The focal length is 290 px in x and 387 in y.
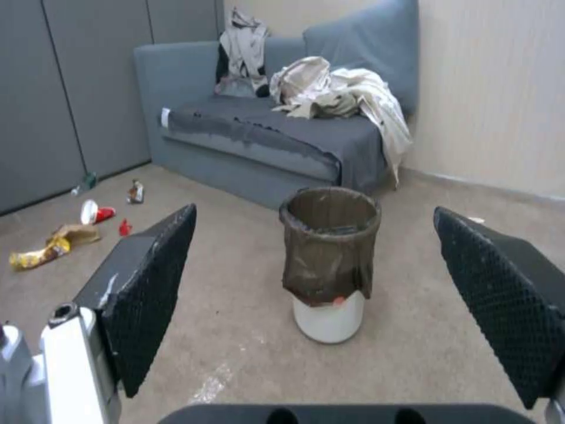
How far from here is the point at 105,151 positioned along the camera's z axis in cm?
176.3

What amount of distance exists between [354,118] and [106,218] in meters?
1.215

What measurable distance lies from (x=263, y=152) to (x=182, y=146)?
65.6 cm

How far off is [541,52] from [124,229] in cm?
186.7

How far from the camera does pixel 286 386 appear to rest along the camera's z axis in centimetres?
66.7

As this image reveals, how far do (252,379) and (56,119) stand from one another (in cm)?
160.0

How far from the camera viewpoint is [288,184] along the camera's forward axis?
125.4cm

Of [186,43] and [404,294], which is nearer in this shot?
[404,294]

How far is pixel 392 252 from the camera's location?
106.1 centimetres

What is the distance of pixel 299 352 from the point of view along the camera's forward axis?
736 millimetres

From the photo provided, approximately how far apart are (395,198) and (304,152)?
0.537m

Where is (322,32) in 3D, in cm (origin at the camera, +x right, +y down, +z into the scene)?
(21.8, -77.5, 161.3)

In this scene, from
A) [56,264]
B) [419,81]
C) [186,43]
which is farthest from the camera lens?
[186,43]

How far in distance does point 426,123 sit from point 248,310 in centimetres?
125.7

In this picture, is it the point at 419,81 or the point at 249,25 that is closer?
the point at 419,81

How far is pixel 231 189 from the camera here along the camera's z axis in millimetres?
1513

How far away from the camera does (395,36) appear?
1409 millimetres

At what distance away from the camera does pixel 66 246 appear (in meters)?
1.128

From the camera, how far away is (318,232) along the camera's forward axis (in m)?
0.644

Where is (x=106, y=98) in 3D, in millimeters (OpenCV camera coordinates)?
(-1058, -534, 1715)

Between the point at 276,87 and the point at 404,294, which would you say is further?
the point at 276,87

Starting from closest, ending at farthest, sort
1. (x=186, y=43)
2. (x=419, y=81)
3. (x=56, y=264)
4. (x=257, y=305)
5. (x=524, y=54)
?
(x=257, y=305) → (x=56, y=264) → (x=524, y=54) → (x=419, y=81) → (x=186, y=43)

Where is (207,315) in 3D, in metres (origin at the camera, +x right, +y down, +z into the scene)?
(-0.222, 0.214, 0.846)
